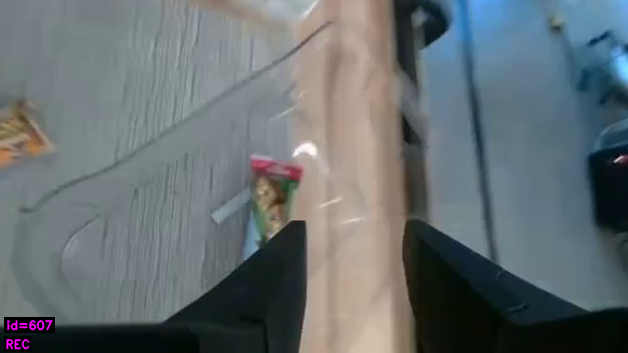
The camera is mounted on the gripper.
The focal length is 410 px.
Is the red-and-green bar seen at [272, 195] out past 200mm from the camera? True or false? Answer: True.
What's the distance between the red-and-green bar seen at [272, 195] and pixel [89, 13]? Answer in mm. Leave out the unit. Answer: 194
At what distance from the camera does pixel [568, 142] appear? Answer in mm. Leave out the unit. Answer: 2360
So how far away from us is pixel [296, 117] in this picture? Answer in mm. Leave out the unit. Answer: 377
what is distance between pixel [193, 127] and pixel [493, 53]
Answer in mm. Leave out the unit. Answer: 2248
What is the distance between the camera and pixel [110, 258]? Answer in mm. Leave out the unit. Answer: 273
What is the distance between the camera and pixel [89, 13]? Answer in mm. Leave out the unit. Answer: 300
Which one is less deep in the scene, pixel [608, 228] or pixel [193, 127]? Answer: pixel [193, 127]
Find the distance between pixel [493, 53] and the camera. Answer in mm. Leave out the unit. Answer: 2194
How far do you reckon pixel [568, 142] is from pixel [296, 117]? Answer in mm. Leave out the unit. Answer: 2496
